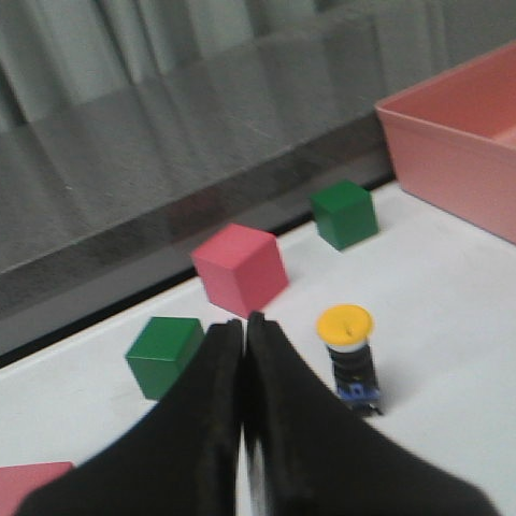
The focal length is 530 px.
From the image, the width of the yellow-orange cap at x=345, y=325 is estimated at 3.6 centimeters.
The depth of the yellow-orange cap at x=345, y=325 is 34.4 centimeters.
